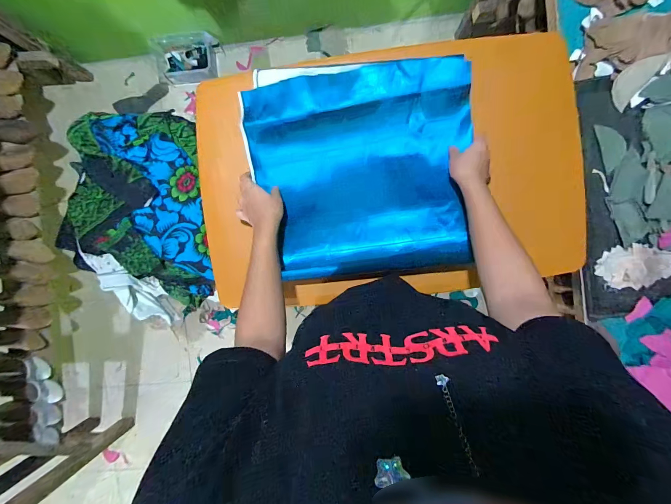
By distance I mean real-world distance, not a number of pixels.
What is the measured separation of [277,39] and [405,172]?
1.09 meters

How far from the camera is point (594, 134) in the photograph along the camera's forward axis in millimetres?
676

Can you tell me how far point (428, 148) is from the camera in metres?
0.58

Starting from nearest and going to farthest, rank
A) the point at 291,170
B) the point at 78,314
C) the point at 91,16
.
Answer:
the point at 291,170 < the point at 91,16 < the point at 78,314

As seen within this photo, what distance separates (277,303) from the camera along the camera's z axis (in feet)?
1.49

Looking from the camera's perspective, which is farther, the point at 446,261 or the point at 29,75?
the point at 29,75

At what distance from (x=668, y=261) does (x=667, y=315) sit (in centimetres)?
11.9

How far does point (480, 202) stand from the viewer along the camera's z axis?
0.47m

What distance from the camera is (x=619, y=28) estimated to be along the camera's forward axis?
647 mm

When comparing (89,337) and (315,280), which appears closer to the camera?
(315,280)

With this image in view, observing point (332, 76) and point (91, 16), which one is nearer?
point (332, 76)

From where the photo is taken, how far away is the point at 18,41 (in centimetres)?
107.8

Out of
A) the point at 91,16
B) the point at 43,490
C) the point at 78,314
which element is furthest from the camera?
the point at 78,314

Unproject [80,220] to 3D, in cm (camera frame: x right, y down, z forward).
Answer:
(-58.2, -7.3, 69.7)

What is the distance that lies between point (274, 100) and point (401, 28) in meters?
0.98

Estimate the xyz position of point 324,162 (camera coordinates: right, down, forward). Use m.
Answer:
(-0.021, -0.173, 0.593)

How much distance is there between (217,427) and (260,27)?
1.45m

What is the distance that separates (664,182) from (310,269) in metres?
0.77

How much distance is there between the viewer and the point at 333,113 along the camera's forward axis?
1.869ft

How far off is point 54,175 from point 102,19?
0.66 m

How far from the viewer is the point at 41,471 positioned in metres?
1.00

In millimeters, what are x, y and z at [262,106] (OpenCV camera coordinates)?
(-139, -275, 579)

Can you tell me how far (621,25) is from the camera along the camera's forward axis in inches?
25.41
